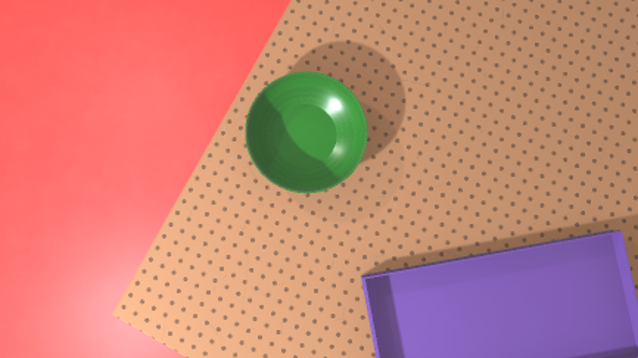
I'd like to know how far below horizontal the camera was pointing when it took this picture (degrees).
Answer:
Around 85°.
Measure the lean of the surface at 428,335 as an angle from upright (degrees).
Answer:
Around 90°.
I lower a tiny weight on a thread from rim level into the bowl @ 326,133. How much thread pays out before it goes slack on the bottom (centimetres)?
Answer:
Around 3.2 cm.
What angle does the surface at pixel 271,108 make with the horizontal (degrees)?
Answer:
Around 36°.
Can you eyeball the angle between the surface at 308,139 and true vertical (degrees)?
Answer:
Around 90°.
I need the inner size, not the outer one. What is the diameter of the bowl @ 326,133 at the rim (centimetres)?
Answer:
Around 12.8 cm.
